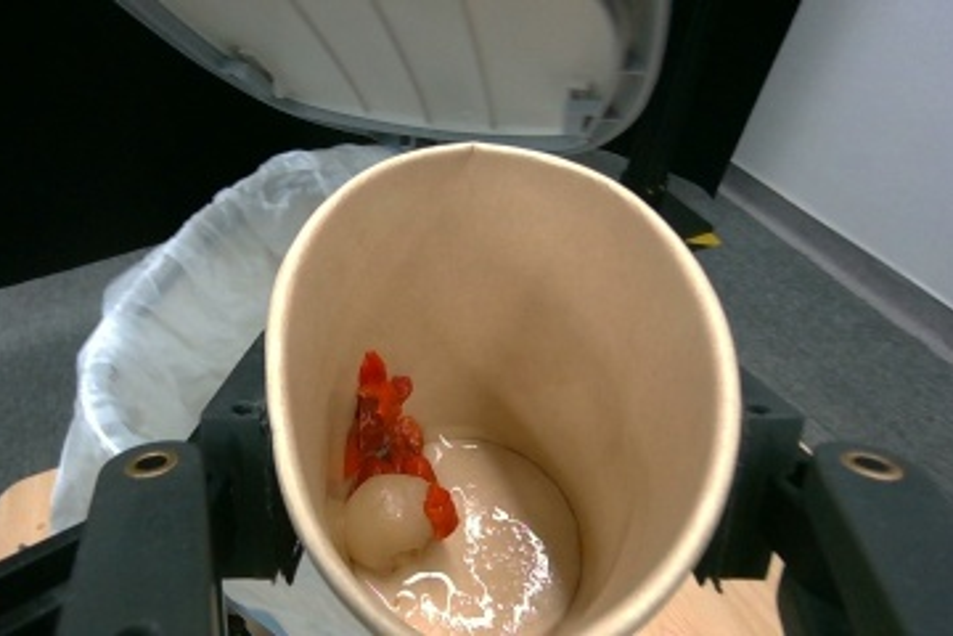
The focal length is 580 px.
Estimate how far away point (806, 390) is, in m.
1.201
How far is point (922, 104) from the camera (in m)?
1.168
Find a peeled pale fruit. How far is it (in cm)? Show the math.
Position in the image: (393, 518)
Endpoints: (387, 475), (387, 573)
Apparent span = 573 - 475 = 98 px
Actual span ≈ 1.7 cm
Distance = focal length × actual span / apparent span = 580 × 1.7 / 98 = 10.1 cm
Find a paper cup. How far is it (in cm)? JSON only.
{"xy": [499, 398], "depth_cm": 14.9}
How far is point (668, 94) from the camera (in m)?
1.318
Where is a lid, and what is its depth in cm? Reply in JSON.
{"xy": [419, 62], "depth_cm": 23.4}
